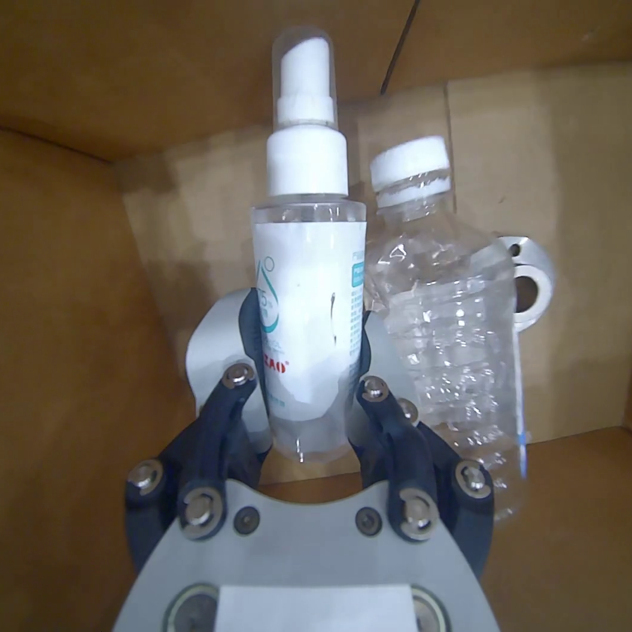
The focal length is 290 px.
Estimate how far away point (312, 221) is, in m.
0.083
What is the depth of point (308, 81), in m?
0.080
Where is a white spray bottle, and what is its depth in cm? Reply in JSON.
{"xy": [308, 231], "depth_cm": 8.4}
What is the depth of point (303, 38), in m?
0.079
